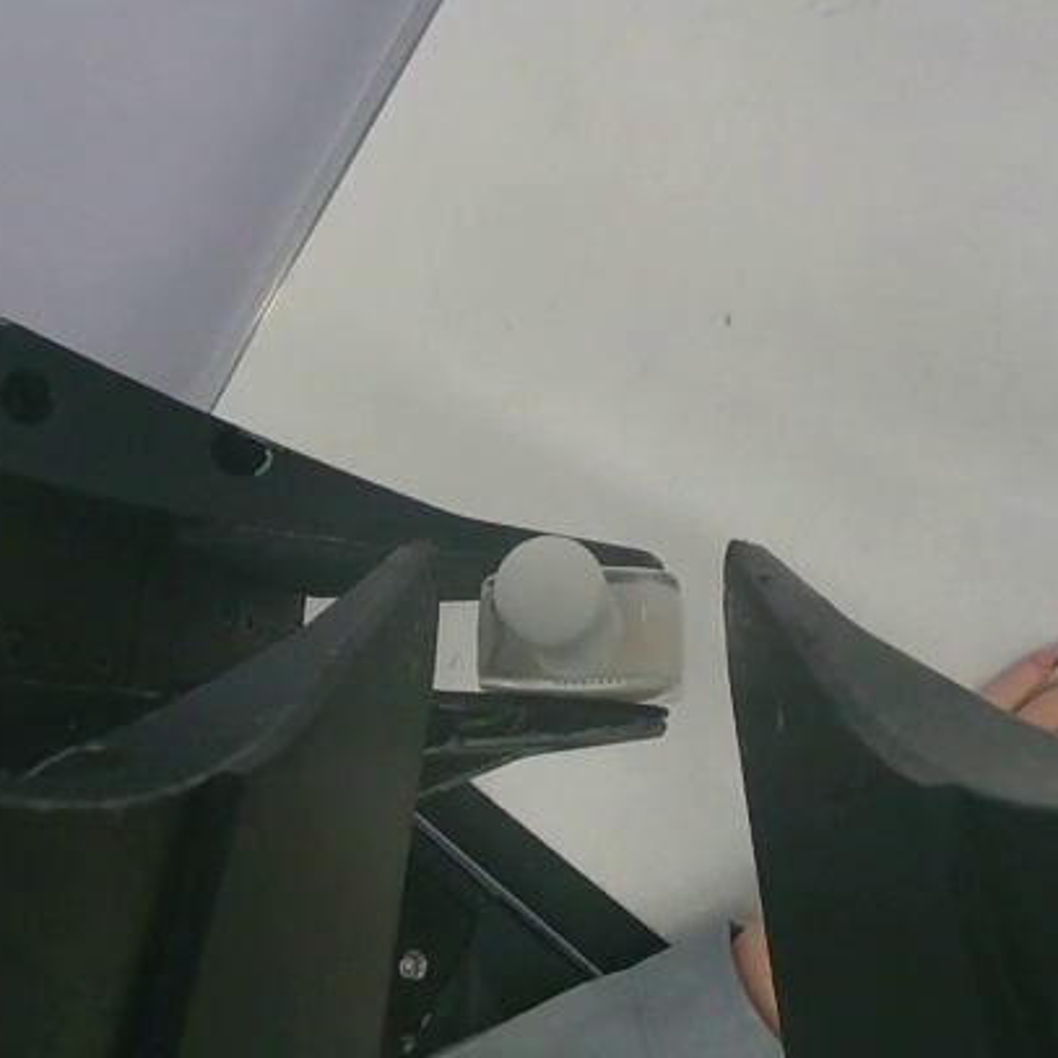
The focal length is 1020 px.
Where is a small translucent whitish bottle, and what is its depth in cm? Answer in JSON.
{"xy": [570, 627], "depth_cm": 16.2}
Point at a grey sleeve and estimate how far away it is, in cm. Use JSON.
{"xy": [679, 1004], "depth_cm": 39.8}
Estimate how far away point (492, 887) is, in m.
0.496
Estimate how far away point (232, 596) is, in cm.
18.3
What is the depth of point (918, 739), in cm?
7.8
